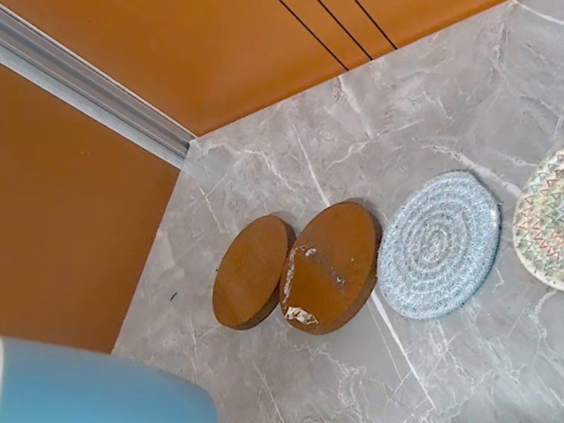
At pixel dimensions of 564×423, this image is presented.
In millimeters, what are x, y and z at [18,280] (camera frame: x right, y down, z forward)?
(-291, 82, 701)

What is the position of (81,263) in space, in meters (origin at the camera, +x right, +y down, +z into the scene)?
(-0.240, 0.068, 0.741)

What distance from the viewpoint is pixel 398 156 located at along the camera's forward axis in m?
0.431

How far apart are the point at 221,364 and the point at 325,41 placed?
336mm

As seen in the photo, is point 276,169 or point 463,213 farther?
point 276,169

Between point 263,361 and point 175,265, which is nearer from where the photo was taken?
point 263,361

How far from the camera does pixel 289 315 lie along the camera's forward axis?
1.410 feet

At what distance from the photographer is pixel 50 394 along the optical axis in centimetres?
25.8

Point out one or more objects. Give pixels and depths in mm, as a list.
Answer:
- grey mat (438, 246): 341 mm
- brown discs (334, 264): 415 mm

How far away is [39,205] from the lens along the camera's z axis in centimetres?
73.6

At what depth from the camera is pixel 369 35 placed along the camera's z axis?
0.548 meters

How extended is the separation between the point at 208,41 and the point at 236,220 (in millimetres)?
200

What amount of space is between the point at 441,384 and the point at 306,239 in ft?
0.644

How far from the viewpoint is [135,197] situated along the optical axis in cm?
80.7

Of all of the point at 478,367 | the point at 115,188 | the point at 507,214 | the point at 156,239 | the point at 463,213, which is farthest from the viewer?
the point at 115,188

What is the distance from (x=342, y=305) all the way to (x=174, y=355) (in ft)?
0.830

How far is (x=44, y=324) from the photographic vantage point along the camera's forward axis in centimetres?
70.0

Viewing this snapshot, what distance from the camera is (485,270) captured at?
302mm
